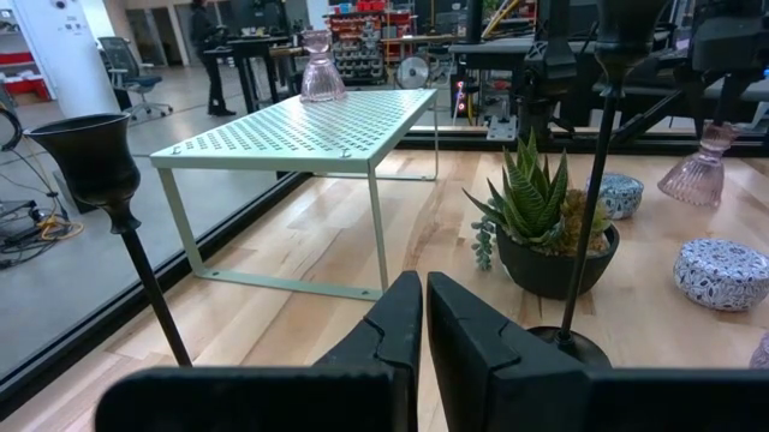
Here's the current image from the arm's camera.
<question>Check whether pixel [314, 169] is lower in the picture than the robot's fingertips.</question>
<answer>No.</answer>
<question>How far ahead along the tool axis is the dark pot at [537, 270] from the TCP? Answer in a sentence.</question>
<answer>The dark pot at [537, 270] lies ahead of the gripper tips, along the gripper axis, by 0.206 m.</answer>
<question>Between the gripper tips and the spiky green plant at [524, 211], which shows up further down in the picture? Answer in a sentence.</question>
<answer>In the picture, the gripper tips appear further down.</answer>
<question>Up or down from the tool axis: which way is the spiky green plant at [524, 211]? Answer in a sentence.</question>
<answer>In the gripper frame, pointing straight at the spiky green plant at [524, 211] requires the gripper to move down.</answer>
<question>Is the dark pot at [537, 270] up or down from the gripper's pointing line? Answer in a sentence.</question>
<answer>In the end effector's frame, pointing straight at the dark pot at [537, 270] requires the gripper to move down.</answer>
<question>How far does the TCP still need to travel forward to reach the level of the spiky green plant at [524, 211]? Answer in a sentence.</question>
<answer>Depth-wise, along the approach, the spiky green plant at [524, 211] lies in front of the fingers by 0.225 m.</answer>
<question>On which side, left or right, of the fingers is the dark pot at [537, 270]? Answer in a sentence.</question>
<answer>To bring the tool in line with the dark pot at [537, 270], nudge it right.</answer>
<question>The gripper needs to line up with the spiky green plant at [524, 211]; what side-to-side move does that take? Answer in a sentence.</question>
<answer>I need to move sideways to line up with the spiky green plant at [524, 211], and the move is 0.108 m to the right.</answer>
